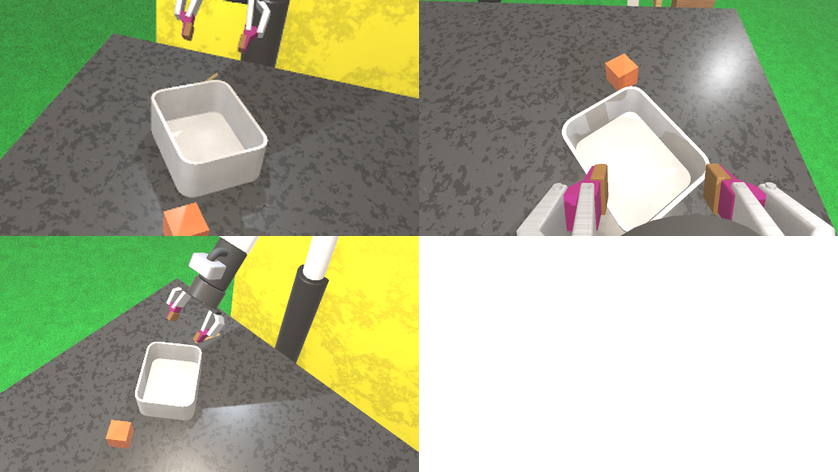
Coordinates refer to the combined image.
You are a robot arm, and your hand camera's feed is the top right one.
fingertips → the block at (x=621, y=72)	21.0 centimeters
